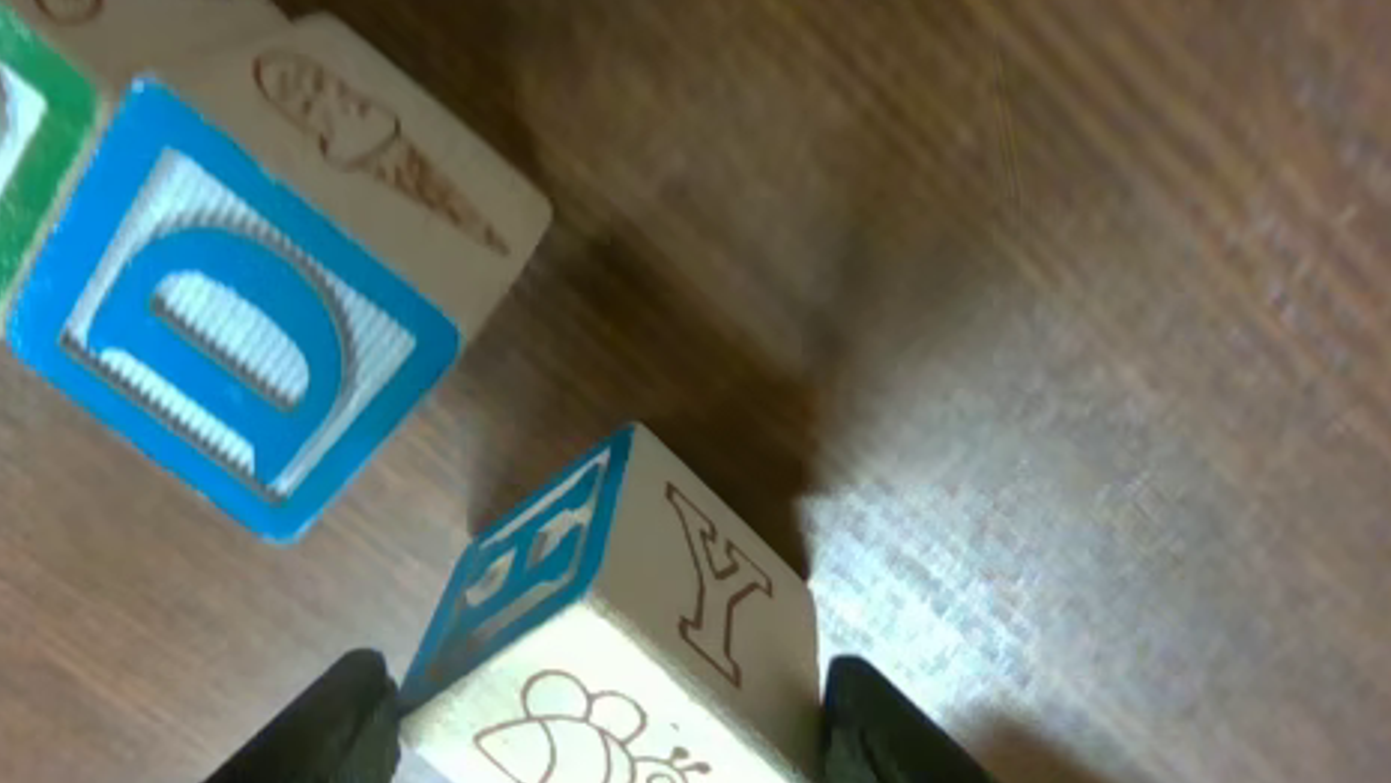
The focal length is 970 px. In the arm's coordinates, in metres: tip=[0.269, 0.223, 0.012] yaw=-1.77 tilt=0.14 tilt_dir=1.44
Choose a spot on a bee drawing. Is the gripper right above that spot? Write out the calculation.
Bee drawing: pixel (560, 751)
Spot straight below the gripper: (599, 705)
Error right in the picture: about -0.002 m
Error up in the picture: about 0.002 m
Picture right, in the arm's axes = (cos(yaw), sin(yaw)) = (cos(-1.77), sin(-1.77)) = (-0.198, -0.980)
Picture up, in the arm's axes = (-sin(yaw), cos(yaw)) = (0.980, -0.198)
Move = error right * picture right + error up * picture up = -0.002 * (-0.198, -0.980) + 0.002 * (0.980, -0.198) = (0.002, 0.002) m
New position = tip + move = (0.269, 0.223) + (0.002, 0.002) = (0.271, 0.225) m
Length of the move = sqrt(0.002^2 + 0.002^2) = 0.003 m
Lined up (within 0.02 m)? 0.003 < 0.02, so yes
